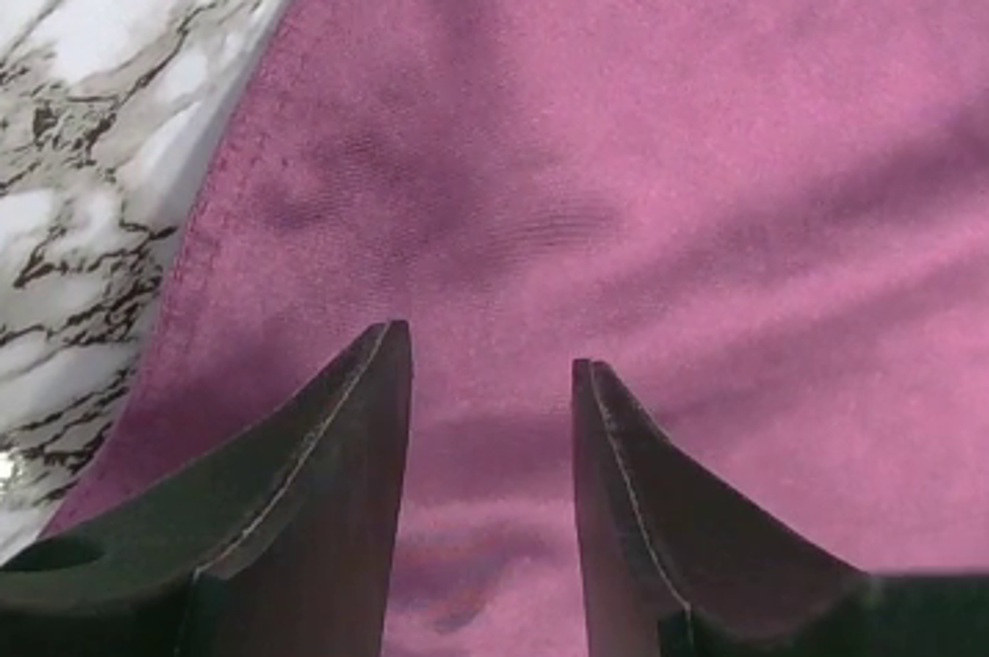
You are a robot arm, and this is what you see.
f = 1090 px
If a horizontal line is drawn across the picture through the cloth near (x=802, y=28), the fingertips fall below it.
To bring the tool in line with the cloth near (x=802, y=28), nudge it right.
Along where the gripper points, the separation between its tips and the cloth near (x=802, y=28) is 84 mm.
